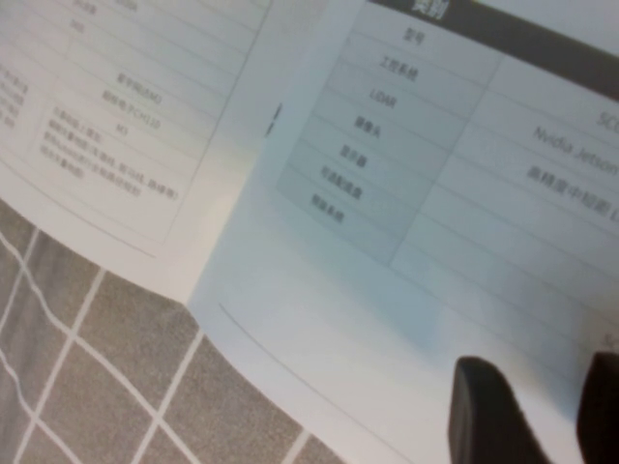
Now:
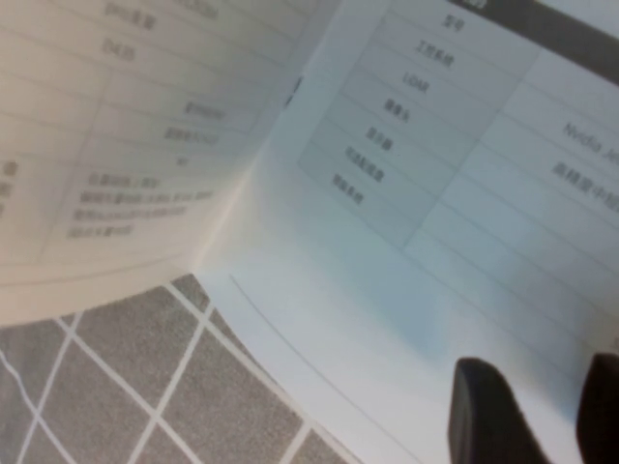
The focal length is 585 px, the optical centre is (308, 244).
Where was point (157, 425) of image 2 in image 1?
[158, 427]
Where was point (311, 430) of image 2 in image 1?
[312, 435]
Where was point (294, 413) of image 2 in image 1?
[293, 419]
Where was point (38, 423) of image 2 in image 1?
[36, 425]
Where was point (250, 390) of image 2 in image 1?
[251, 392]
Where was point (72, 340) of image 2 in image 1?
[74, 342]
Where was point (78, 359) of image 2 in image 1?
[82, 360]
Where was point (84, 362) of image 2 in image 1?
[87, 363]
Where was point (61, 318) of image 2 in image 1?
[60, 319]
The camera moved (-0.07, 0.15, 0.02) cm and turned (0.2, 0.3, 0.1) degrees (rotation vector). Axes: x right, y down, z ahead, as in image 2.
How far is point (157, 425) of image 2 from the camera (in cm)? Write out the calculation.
Match in image 1: (158, 427)
Lens distortion: small
With the camera's turn undone = (158, 427) rotated by (-0.2, -0.3, -0.1) degrees = (155, 430)
Parallax in y = 430 − 425 = 5 px, too small to triangulate
Depth ≈ 19.4 cm
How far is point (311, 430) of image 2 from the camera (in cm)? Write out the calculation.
Match in image 1: (312, 435)
Lens distortion: small
With the camera's turn undone = (312, 435) rotated by (-0.2, -0.3, -0.1) degrees = (309, 437)
Parallax in y = 437 − 430 = 7 px, too small to triangulate
Depth ≈ 16.0 cm
